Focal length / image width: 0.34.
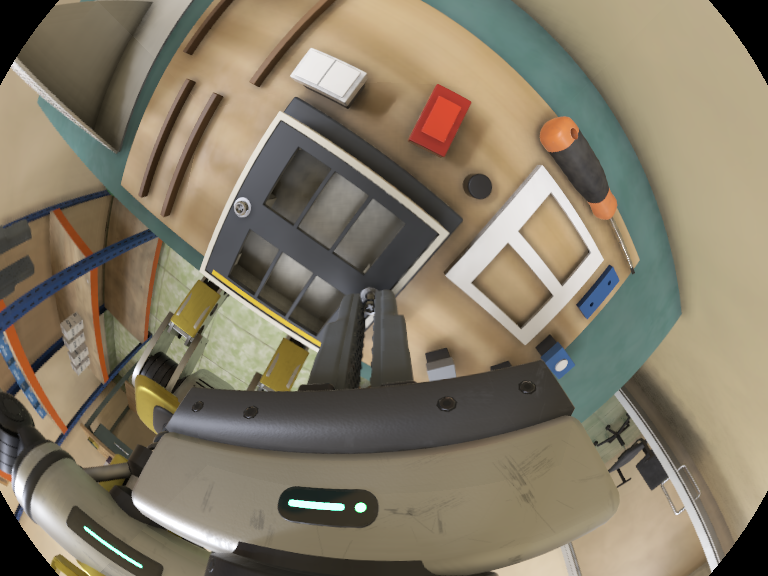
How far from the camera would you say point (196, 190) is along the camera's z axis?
0.578 feet

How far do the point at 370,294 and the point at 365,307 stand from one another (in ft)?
0.048

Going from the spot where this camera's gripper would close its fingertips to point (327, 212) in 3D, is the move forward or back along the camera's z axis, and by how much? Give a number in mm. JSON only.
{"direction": "forward", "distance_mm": 20}

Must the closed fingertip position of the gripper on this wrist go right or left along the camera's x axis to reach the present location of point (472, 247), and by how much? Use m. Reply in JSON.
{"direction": "right", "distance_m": 0.076}

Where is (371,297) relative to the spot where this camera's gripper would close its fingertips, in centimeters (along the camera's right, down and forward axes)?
(0.0, -0.5, 0.6)

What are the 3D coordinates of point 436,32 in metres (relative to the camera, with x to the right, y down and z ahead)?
(0.039, -0.192, 0.127)

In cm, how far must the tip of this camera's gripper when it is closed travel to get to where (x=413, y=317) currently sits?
8.5

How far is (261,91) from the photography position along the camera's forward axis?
5.73 inches

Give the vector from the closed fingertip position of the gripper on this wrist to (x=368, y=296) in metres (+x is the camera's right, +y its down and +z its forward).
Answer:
(-0.002, -0.006, 0.007)

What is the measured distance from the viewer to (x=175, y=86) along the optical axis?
131mm

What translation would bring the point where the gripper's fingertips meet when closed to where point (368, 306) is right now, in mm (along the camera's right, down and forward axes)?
(-1, 0, -2)

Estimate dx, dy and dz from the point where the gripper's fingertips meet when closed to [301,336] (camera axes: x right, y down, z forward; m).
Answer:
(-0.051, 0.024, 0.027)

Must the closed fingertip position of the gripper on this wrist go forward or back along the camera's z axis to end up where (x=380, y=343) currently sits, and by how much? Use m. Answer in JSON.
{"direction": "back", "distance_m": 0.050}

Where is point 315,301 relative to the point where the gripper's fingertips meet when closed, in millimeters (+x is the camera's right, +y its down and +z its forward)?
(-46, 0, 49)

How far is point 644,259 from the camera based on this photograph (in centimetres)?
21.4

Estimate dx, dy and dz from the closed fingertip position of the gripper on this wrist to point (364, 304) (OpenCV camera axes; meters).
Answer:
(-0.003, -0.002, -0.003)

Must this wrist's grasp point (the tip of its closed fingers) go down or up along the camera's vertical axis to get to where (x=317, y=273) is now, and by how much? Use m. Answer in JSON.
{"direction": "up", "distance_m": 0.020}

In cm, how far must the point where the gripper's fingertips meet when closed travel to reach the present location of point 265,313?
7.8
